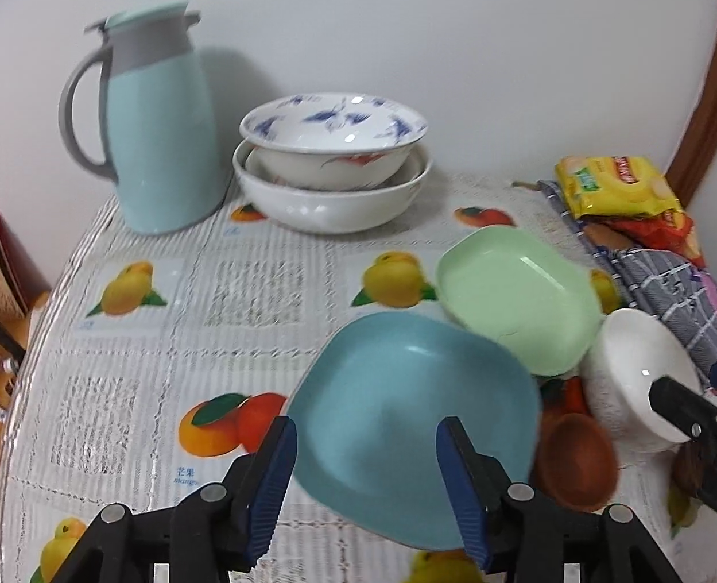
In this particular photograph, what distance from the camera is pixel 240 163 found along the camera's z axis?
309mm

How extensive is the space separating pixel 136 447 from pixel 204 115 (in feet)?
0.989

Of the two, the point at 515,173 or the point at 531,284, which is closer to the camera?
the point at 531,284

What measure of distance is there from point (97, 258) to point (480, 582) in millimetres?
443

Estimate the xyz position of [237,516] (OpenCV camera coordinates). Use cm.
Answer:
(-2.7, 4.9, 6.3)

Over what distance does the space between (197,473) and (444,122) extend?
0.474m

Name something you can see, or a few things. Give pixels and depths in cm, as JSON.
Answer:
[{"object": "small brown bowl", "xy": [576, 463], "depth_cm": 19.3}, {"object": "white round plate", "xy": [642, 377], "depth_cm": 23.2}, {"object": "blue square plate", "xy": [412, 413], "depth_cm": 21.6}, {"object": "pale blue jug", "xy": [161, 130], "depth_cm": 26.3}, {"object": "green square plate", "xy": [516, 294], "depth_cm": 30.7}]

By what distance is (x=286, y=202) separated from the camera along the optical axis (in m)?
0.278

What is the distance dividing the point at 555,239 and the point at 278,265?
327 mm

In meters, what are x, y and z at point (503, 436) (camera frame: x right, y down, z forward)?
(0.091, 0.088, 0.194)

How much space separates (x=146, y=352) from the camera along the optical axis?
0.236m

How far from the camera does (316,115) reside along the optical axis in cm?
37.9

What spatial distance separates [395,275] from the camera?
0.982ft

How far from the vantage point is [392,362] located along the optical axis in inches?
9.30

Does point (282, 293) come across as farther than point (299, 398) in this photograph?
Yes

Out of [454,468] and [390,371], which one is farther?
[390,371]

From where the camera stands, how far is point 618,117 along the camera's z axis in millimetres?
415

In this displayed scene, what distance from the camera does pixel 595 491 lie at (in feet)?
0.556
